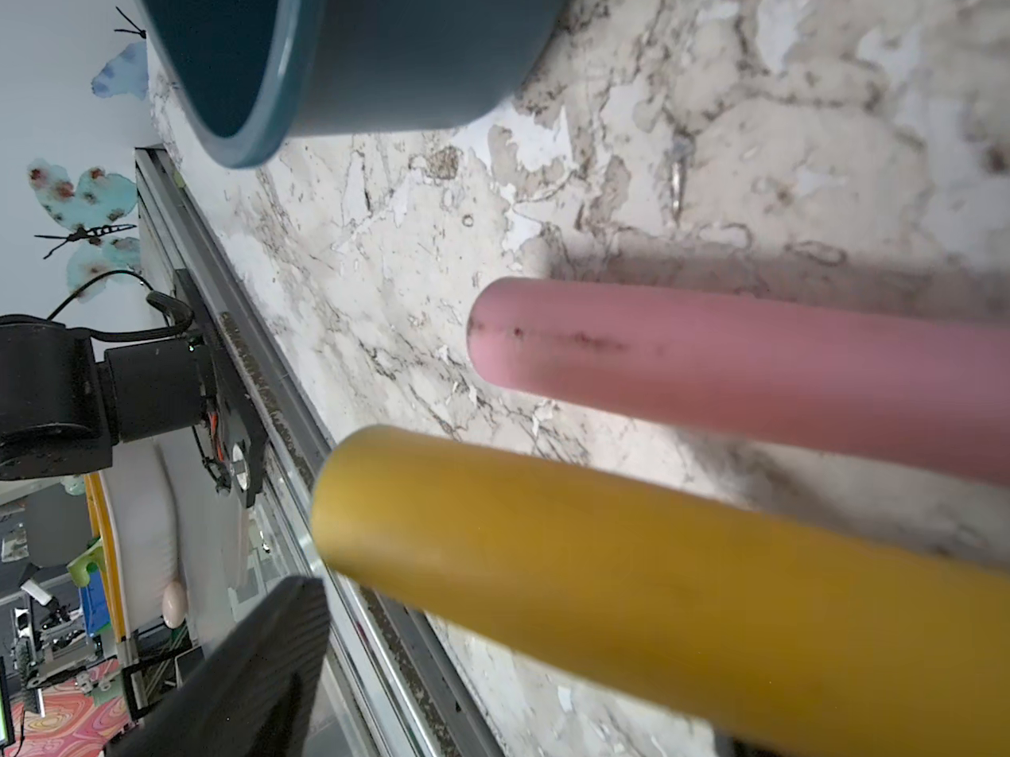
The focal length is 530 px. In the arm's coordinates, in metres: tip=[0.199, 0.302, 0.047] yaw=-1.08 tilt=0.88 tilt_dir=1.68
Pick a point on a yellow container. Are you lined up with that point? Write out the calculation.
Yellow container: at (722, 591)
Where the gripper would land, going straight down: (642, 518)
Offset right in the picture ≈ 0.039 m
Offset up in the picture ≈ 0.026 m (as if seen from straight overhead; perspective puts the point's pixel below the landing spot)
Picture right, in the arm's axes = (cos(yaw), sin(yaw)) = (cos(-1.08), sin(-1.08)) = (0.471, -0.882)
Picture up, in the arm's axes = (-sin(yaw), cos(yaw)) = (0.882, 0.471)
Move = offset right × picture right + offset up × picture up = 0.039 × (0.471, -0.882) + 0.026 × (0.882, 0.471) = (0.041, -0.022) m
Goal = tip + move = (0.199, 0.302) + (0.041, -0.022) = (0.240, 0.280) m
Length of the move = √(0.041² + (-0.022)²) = 0.047 m
Lined up (within 0.02 m)? 0.047 ≥ 0.02, so no
